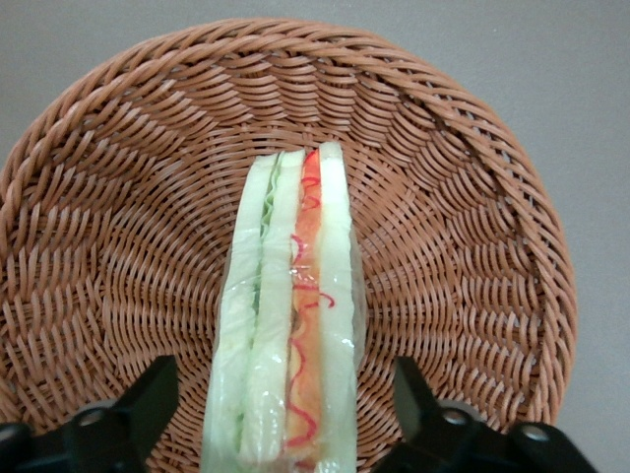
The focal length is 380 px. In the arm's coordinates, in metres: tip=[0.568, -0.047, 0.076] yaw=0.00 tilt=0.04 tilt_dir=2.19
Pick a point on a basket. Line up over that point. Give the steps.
Basket: at (472, 246)
Spot straight below the gripper: (289, 364)
Error right in the picture ≈ 0.097 m
Error up in the picture ≈ 0.042 m
Picture right, in the arm's axes = (cos(yaw), sin(yaw)) = (cos(0.00), sin(0.00)) = (1.000, 0.000)
Picture up, in the arm's axes = (-sin(yaw), cos(yaw)) = (0.000, 1.000)
Move = error right · picture right + error up · picture up = 0.097 · (1.000, 0.000) + 0.042 · (0.000, 1.000) = (0.097, 0.042) m
Target = tip + move = (0.568, -0.047) + (0.097, 0.042) = (0.665, -0.005) m
Distance to move = √(0.097² + 0.042²) = 0.106 m
Lined up before moving (within 0.02 m)? 0.106 ≥ 0.02, so no
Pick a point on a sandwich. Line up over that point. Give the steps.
Sandwich: at (289, 314)
Spot straight below the gripper: (289, 364)
Error right in the picture ≈ 0.003 m
Error up in the picture ≈ 0.031 m
Picture right, in the arm's axes = (cos(yaw), sin(yaw)) = (cos(0.00), sin(0.00)) = (1.000, 0.000)
Picture up, in the arm's axes = (-sin(yaw), cos(yaw)) = (0.000, 1.000)
Move = error right · picture right + error up · picture up = 0.003 · (1.000, 0.000) + 0.031 · (0.000, 1.000) = (0.003, 0.031) m
Target = tip + move = (0.568, -0.047) + (0.003, 0.031) = (0.571, -0.016) m
Distance to move = √(0.003² + 0.031²) = 0.031 m
Lined up before moving (within 0.02 m)? 0.031 ≥ 0.02, so no
